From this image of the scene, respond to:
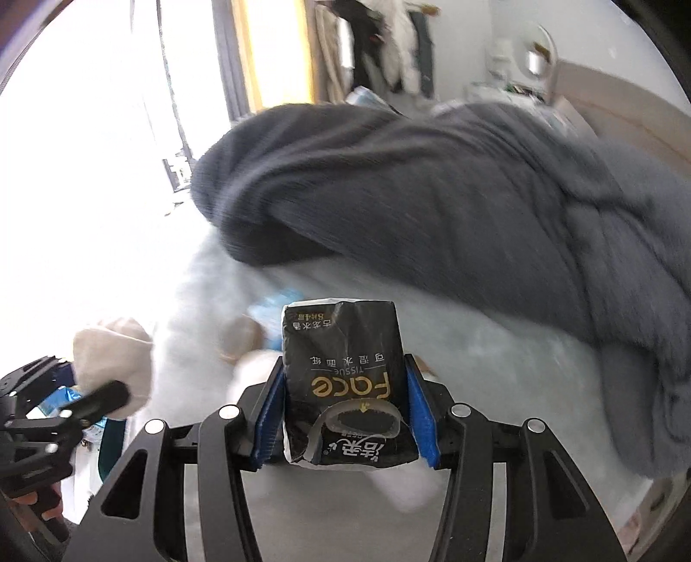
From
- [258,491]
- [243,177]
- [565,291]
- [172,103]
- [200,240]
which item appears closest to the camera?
[258,491]

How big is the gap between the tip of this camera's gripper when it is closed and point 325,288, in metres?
0.187

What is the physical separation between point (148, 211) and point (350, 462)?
217.3 cm

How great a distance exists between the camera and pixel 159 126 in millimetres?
1497

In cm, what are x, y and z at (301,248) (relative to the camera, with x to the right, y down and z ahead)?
(-5.6, -5.5, 33.9)

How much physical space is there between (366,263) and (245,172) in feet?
0.571

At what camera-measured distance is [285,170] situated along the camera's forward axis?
248 millimetres

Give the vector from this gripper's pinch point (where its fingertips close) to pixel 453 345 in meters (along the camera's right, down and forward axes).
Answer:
(0.102, 0.014, 0.103)

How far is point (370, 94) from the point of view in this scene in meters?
0.500

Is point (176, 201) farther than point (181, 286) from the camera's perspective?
Yes

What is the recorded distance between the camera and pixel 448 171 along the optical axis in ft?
0.814

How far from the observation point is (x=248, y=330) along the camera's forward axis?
0.721ft

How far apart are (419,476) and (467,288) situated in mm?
181

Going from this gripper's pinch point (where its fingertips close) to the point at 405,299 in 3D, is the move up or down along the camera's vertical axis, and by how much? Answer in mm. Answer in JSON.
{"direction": "up", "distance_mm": 28}

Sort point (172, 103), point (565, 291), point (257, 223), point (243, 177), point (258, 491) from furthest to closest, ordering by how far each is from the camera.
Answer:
point (172, 103)
point (257, 223)
point (243, 177)
point (565, 291)
point (258, 491)

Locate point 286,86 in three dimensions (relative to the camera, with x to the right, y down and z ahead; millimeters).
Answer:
(-398, -1404, 1388)

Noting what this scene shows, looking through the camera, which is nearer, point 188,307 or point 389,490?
point 389,490

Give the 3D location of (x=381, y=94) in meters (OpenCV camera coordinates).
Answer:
(0.260, -1.406, 1.495)

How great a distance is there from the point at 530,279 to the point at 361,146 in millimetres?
225

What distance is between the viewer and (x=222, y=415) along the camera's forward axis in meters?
0.072

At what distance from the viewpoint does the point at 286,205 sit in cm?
25.8

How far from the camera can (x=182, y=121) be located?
156.1cm

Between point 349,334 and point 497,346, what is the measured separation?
0.616 feet

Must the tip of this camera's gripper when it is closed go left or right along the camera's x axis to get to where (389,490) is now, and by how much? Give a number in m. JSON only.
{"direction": "right", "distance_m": 0.029}

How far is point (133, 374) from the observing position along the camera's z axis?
114 millimetres

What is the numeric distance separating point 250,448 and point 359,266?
28.8cm

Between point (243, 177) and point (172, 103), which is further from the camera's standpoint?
point (172, 103)
